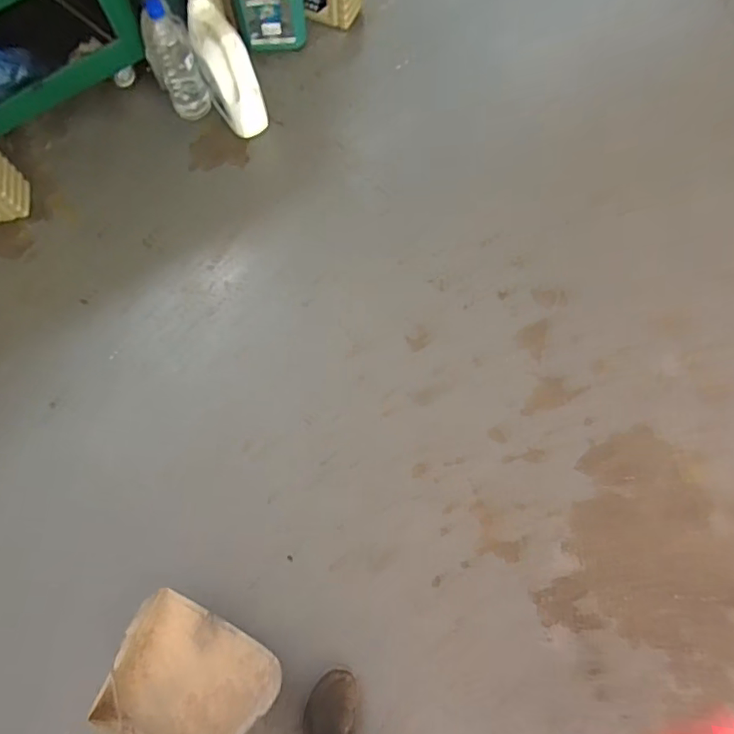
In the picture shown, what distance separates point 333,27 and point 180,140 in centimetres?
57.8

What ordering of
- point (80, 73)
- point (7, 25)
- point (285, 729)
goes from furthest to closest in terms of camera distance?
point (80, 73)
point (7, 25)
point (285, 729)

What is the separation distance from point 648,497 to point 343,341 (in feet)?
2.660

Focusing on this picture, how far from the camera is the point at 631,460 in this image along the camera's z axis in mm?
1206

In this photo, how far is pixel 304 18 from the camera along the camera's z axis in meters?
1.549

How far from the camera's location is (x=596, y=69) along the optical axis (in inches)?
59.29

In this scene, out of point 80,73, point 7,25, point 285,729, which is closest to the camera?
point 285,729

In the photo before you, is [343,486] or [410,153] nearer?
[343,486]

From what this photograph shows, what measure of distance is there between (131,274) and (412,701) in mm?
1258

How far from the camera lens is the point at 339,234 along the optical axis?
1.377m

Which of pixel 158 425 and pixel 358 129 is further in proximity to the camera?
pixel 358 129

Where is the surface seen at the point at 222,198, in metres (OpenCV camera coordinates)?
(-0.399, -0.461, 1.423)

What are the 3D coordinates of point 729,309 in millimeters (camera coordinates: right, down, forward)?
(984, -152, 1421)

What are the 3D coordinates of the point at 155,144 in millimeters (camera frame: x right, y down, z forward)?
(-610, -635, 1488)

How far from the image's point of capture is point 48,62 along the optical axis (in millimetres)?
1372

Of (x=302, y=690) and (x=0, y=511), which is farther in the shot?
(x=0, y=511)

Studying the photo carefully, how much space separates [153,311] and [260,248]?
12.81 inches

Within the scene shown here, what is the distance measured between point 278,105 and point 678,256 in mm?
1221

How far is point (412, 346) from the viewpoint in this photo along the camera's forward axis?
127.5 cm

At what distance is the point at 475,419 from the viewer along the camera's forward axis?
3.999 feet

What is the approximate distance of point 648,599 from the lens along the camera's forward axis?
1115mm

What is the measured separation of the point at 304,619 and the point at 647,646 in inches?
29.79

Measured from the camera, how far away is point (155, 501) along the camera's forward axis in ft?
4.288
